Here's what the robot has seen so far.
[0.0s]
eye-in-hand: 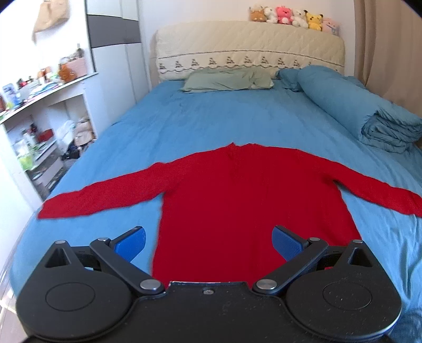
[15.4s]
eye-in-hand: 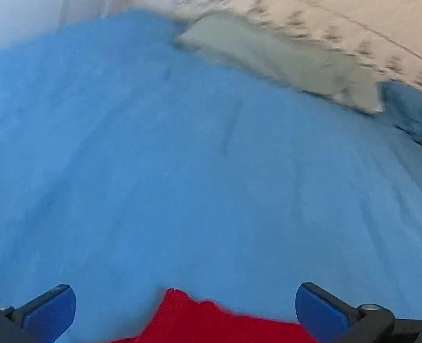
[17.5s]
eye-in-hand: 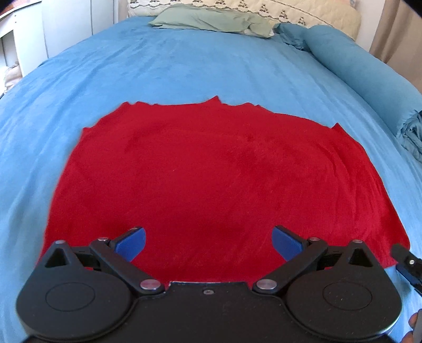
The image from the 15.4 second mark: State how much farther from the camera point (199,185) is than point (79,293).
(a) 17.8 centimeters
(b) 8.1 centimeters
a
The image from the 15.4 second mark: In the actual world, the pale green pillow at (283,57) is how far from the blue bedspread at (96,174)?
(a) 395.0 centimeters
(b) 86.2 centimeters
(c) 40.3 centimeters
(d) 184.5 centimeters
b
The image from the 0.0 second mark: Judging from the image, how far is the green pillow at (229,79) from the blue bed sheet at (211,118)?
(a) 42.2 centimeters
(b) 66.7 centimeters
b
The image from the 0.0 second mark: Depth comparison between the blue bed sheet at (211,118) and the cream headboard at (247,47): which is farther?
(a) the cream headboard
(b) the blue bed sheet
a
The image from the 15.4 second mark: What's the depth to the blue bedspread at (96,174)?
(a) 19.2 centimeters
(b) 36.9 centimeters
b
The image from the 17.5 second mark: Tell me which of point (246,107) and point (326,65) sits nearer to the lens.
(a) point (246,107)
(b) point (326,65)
a
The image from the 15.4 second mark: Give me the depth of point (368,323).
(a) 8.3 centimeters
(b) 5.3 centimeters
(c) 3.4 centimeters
a
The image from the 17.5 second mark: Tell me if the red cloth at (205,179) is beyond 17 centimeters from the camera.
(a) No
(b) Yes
b
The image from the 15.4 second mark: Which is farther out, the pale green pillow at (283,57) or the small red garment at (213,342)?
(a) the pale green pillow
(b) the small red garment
a
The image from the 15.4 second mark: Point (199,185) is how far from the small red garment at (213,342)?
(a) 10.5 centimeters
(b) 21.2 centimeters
b
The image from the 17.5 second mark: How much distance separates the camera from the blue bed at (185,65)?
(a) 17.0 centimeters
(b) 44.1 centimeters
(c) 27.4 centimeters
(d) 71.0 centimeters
b
